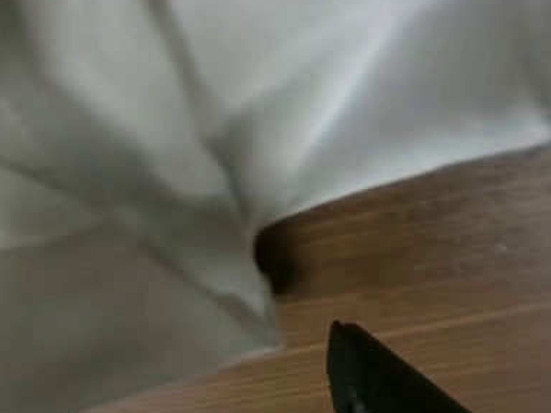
Which way to the white fabric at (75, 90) from the tool tip, left or right? Return JSON.
=> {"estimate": "left"}
What vertical jog, in the gripper's own frame, puts the fingertips in line with the white fabric? Answer in mm. Return JSON. Use signs: + is up.
=> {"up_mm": 53}
From this vantage point, how far off is the white fabric? Answer in mm. Return JSON.
=> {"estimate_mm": 69}
